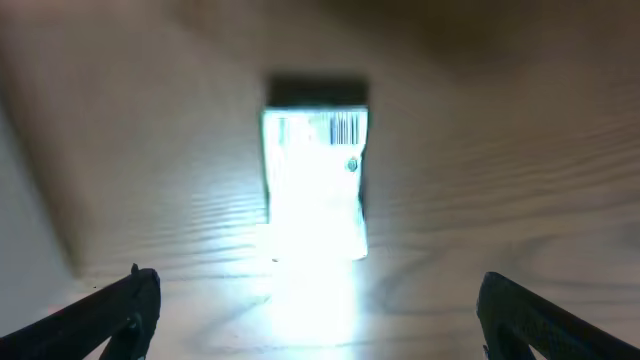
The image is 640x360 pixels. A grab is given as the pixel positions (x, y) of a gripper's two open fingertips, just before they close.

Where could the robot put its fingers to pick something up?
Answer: [[251, 181], [373, 175]]

